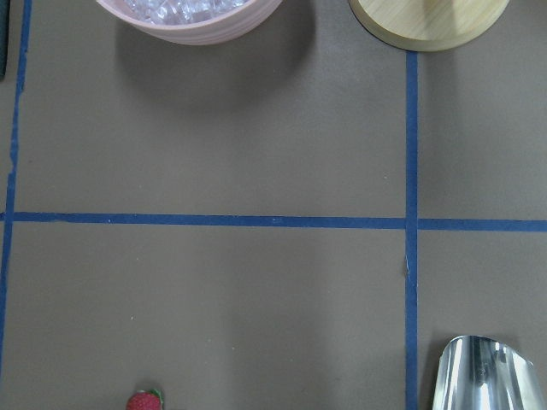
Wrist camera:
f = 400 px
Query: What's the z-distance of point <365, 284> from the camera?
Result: 35.3 cm
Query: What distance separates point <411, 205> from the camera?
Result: 35.2 cm
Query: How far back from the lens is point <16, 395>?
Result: 39.2 cm
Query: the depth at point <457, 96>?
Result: 35.4 cm
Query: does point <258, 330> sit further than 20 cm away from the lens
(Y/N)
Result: Y
